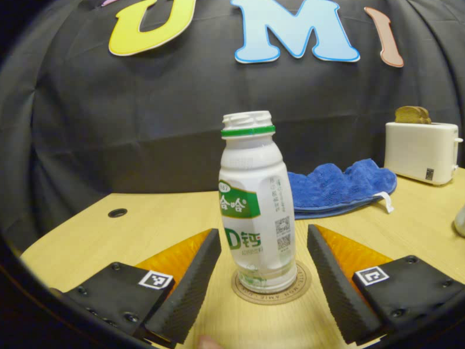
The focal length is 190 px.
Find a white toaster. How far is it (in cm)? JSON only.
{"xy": [415, 143], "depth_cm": 37.6}
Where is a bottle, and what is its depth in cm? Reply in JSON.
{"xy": [256, 204], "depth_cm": 11.9}
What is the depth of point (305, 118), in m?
0.494
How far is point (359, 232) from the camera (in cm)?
24.7
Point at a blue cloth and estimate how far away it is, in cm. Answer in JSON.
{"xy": [329, 193], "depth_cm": 34.1}
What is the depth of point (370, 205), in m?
0.322
